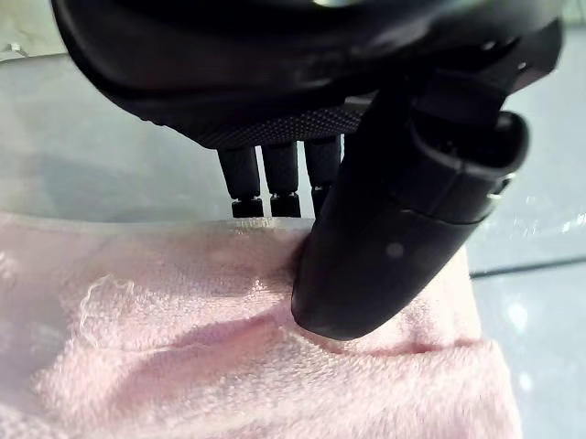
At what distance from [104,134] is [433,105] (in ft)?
0.939

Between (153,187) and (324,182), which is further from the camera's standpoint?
(153,187)

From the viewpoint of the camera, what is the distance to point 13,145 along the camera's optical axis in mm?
230

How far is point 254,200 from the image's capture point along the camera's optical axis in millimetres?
137

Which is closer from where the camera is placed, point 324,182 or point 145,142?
point 324,182

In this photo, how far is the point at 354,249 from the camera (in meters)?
0.067

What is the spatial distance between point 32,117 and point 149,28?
0.976 feet

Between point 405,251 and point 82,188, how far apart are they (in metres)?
0.275

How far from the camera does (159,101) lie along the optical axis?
2.07 inches

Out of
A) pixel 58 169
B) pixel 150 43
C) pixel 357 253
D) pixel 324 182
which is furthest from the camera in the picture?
pixel 58 169

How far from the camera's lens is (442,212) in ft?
0.170

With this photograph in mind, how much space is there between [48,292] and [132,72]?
158 millimetres

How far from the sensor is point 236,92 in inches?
2.00

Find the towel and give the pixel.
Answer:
(256, 365)

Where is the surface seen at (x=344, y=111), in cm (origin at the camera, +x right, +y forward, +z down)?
(0.9, 6.4, -2.8)

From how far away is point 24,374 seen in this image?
128mm

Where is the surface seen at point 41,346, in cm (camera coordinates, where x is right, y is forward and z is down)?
(-13.2, 13.5, 5.7)

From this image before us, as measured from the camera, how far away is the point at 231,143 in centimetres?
8.3
